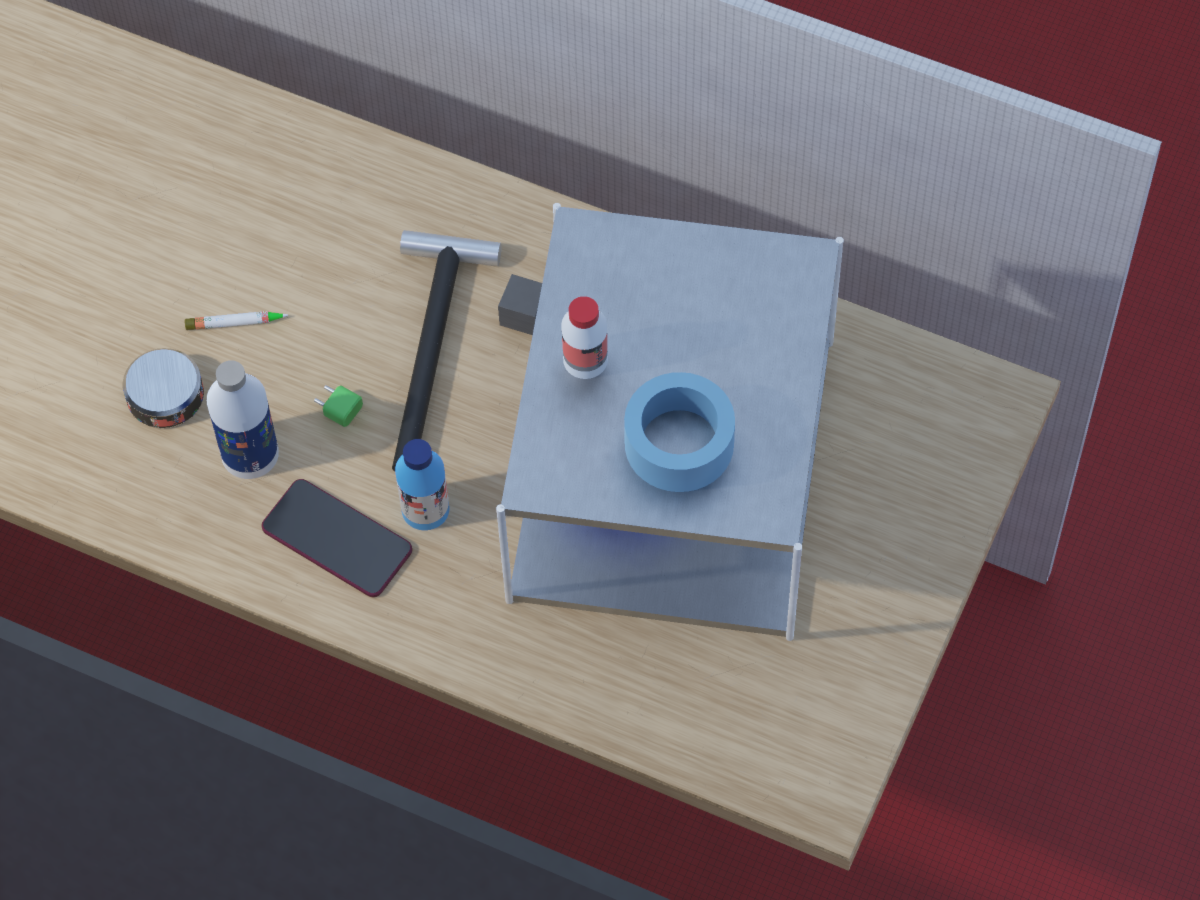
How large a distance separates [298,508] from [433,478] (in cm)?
17.7

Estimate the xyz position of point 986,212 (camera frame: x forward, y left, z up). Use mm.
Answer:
(3583, -444, 273)

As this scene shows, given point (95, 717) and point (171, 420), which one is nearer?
point (95, 717)

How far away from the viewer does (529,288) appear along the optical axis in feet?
11.209

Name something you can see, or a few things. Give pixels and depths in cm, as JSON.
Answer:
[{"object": "bottle", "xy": [242, 422], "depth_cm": 325.1}, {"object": "can", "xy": [163, 388], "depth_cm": 337.5}]

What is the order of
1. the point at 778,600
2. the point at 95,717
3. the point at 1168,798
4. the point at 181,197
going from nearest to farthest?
the point at 95,717 < the point at 778,600 < the point at 181,197 < the point at 1168,798

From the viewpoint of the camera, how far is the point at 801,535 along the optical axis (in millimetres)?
3302

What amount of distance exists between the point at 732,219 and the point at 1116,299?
50.0cm

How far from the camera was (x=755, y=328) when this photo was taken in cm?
319.0

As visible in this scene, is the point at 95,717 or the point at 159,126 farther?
the point at 159,126

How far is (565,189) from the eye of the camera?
3951 millimetres

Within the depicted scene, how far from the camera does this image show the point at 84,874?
11.790 ft

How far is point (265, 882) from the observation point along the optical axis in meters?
3.297

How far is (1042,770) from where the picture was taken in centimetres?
416.6

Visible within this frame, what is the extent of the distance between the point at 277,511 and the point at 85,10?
41.44 inches

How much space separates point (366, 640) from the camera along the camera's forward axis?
326.9 centimetres

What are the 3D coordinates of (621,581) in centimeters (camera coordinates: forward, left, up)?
(328.0, -2.3, -13.8)

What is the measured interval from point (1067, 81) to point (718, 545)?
1641 mm
